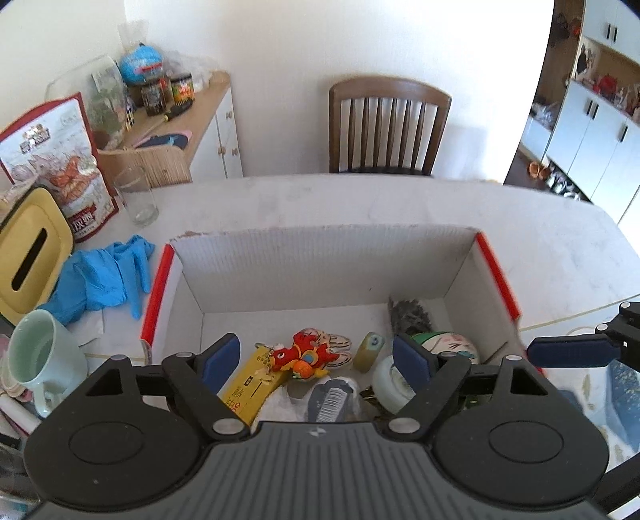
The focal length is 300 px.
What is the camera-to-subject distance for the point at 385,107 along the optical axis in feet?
3.147

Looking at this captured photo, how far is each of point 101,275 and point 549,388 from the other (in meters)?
0.396

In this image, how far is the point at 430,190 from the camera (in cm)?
46.7

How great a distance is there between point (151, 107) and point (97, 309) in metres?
0.616

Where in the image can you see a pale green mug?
(44, 360)

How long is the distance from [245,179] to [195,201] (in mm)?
91

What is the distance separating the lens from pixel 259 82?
2.904 feet

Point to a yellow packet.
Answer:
[250, 386]

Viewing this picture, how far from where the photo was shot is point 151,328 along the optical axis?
0.600 feet

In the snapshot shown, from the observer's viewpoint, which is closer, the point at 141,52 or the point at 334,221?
the point at 334,221

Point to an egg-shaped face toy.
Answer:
[448,344]

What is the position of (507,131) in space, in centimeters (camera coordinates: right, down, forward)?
(88.6, -62.8, 109.1)

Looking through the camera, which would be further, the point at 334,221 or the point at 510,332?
the point at 334,221

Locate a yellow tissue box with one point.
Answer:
(32, 255)

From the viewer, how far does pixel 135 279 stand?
31.7cm

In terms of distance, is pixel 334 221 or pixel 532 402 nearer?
pixel 532 402

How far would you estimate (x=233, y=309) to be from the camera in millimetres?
306

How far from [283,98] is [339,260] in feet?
2.989

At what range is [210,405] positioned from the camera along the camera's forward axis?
0.224 feet

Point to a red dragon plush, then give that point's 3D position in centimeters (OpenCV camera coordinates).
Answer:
(306, 354), at (-0.9, 7.2, 23.7)

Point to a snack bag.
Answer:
[60, 159]

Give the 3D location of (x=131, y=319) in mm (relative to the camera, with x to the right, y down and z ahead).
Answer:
(-219, 63, 300)

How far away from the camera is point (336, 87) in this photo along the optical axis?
832 mm
